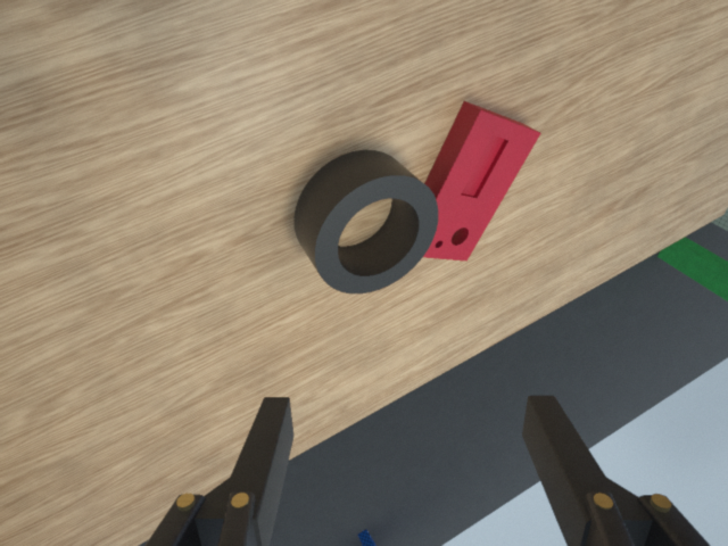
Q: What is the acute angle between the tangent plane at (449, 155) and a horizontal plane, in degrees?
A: approximately 89 degrees
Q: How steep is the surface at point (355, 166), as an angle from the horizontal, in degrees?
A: approximately 90 degrees
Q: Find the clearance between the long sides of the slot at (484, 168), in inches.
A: approximately 1 inch
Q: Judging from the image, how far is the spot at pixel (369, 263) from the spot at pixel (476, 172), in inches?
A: approximately 5 inches
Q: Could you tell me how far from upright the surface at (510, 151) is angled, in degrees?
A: approximately 88 degrees
